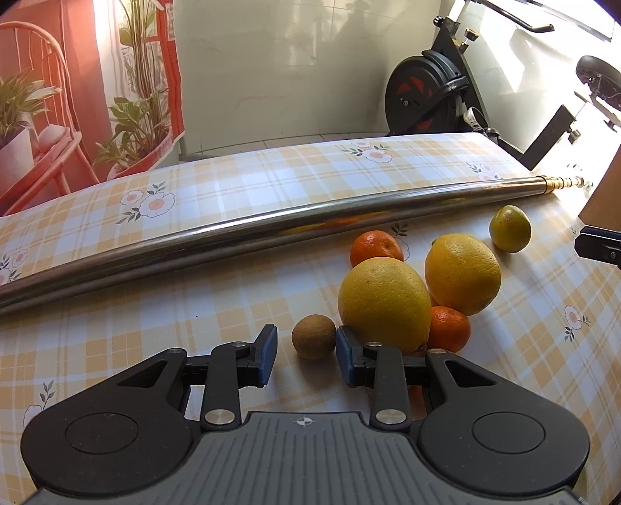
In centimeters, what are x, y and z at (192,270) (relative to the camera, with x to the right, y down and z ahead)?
(-8.6, 0.5, 21.0)

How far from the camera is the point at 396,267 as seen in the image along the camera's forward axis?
159mm

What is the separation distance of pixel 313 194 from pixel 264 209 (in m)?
0.052

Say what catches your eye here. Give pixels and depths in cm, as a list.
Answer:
- long metal pole (248, 229): 20.9 cm
- greenish-yellow citrus (509, 228): 22.7 cm
- small brown kiwi (313, 336): 15.8 cm
- checked tablecloth (117, 311): 18.1 cm

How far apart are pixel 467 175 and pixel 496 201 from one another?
0.063m

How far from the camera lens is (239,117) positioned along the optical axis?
3.790 feet

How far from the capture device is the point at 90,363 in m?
0.152

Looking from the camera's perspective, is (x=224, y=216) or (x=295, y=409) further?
(x=224, y=216)

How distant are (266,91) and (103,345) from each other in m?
1.250

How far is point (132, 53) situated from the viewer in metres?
0.535

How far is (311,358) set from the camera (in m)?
0.167

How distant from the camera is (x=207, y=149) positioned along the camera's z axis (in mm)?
1196

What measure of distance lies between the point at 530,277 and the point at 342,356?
0.799 ft

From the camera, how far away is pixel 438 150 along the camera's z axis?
0.384 metres

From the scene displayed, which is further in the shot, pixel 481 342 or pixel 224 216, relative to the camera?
pixel 224 216

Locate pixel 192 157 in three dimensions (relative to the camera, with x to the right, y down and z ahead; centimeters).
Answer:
(-48.5, -45.7, 113.0)

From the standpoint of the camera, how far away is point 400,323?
0.485 feet

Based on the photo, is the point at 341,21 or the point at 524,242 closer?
the point at 524,242
